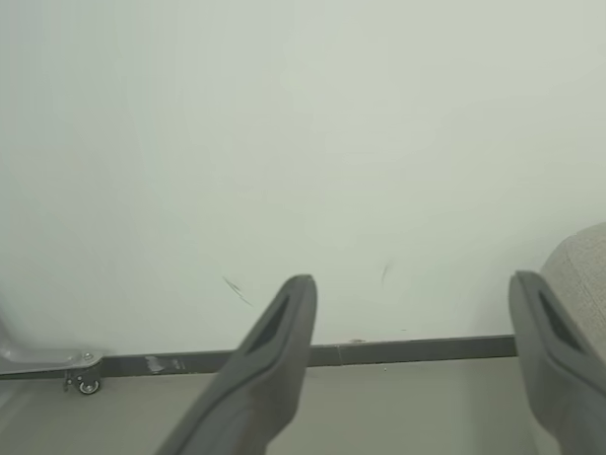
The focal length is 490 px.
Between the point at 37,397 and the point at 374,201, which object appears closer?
the point at 374,201

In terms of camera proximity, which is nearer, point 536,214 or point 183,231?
point 536,214

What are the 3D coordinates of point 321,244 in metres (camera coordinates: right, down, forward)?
(0.032, 0.029, 0.828)

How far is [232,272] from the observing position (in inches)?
35.14

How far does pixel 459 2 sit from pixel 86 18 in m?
0.52

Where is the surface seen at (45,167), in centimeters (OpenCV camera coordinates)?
(-41.5, -9.5, 88.2)

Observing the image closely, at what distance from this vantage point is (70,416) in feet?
3.13

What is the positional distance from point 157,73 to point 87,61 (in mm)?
106

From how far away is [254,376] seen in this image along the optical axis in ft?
0.27

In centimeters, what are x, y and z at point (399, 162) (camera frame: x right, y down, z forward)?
(14.7, -9.8, 73.9)

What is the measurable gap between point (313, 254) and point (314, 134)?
0.666 feet

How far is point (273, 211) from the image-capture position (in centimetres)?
82.4

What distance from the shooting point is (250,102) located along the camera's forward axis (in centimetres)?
75.7

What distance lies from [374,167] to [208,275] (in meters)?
0.36

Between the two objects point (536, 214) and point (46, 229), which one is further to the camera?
point (46, 229)

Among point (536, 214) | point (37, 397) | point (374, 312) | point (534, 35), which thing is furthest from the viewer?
point (37, 397)

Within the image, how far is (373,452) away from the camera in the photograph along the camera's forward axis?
28.05 inches

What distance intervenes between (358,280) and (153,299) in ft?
1.28

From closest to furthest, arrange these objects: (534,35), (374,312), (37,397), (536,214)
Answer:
(534,35) < (536,214) < (374,312) < (37,397)

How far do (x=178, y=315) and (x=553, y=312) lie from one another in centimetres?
92.9

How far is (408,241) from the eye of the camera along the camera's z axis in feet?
2.59

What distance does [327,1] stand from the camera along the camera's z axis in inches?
26.53

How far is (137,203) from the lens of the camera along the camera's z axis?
34.41 inches
